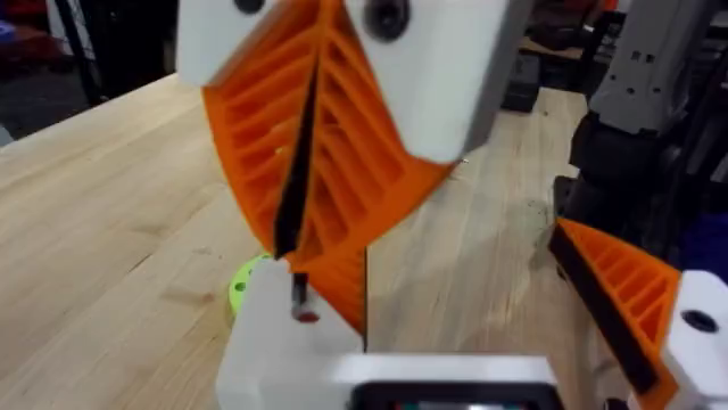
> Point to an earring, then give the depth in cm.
Not in the image
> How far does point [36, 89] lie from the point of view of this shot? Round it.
Approximately 255 centimetres
